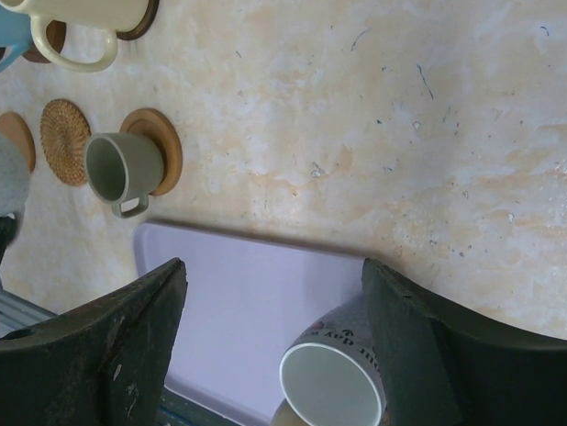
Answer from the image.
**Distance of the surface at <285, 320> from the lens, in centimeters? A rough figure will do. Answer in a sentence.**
Seen from the camera, the surface at <285, 320> lies at a depth of 34 cm.

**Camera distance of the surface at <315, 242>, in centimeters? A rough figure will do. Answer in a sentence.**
From the lens, the surface at <315, 242> is about 31 cm away.

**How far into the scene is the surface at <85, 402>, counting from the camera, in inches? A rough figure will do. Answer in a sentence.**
The camera is separated from the surface at <85, 402> by 3 in.

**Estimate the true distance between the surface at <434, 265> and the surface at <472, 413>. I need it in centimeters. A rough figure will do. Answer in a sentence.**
The Euclidean distance from the surface at <434, 265> to the surface at <472, 413> measures 21 cm.

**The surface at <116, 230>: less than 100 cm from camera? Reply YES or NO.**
YES.

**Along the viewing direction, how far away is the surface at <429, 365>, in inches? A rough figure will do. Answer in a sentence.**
Seen from the camera, the surface at <429, 365> lies at a depth of 3 in.

